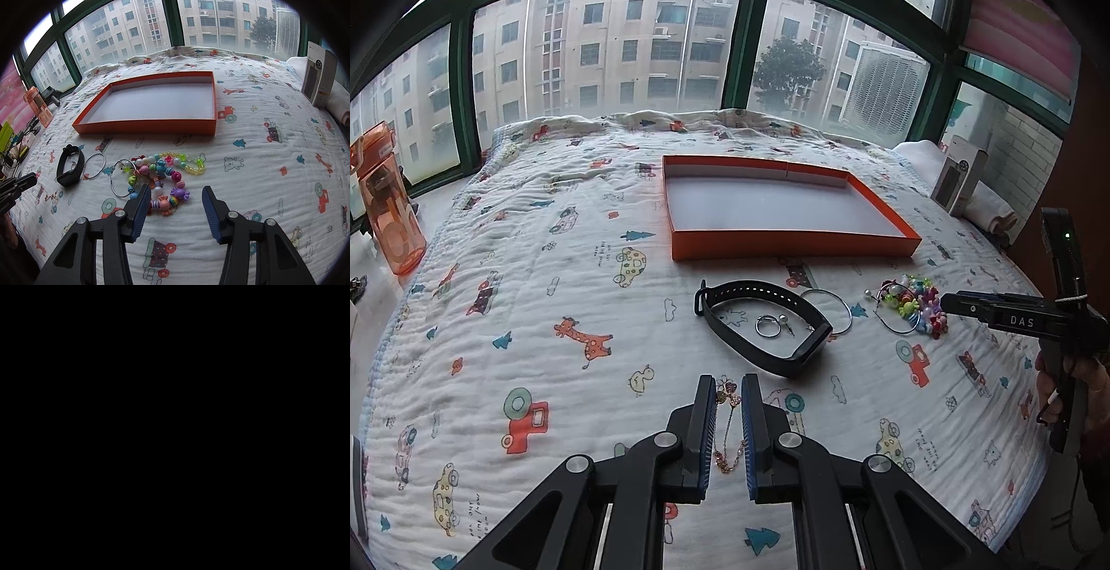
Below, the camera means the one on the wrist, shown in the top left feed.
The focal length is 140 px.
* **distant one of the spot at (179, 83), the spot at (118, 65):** spot at (118, 65)
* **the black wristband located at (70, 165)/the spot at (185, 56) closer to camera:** black wristband located at (70, 165)
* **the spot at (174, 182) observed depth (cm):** 15.6
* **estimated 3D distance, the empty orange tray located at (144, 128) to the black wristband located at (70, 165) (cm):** 16.9
